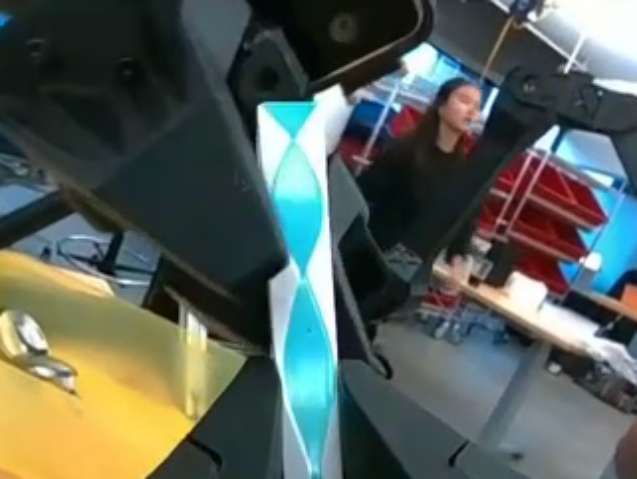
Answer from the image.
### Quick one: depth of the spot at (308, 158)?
4.1 in.

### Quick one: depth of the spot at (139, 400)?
20.0 in.

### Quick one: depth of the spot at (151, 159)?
4.3 in.

